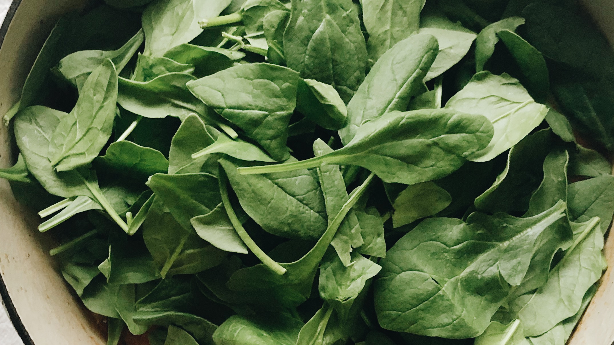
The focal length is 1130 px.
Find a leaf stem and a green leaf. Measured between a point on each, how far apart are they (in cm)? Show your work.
Leaf stem: at (242, 228), depth: about 40.9 cm
Green leaf: at (408, 147), depth: about 40.2 cm
Gap across the image: about 6.6 cm
Depth gap = 40.9 - 40.2 = 0.7 cm
Distance = sqrt(gap across the image^2 + depth gap^2) = sqrt(6.6^2 + 0.7^2) = 6.6 cm
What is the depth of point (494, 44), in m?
0.43
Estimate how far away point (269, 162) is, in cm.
41.2
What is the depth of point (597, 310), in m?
0.43
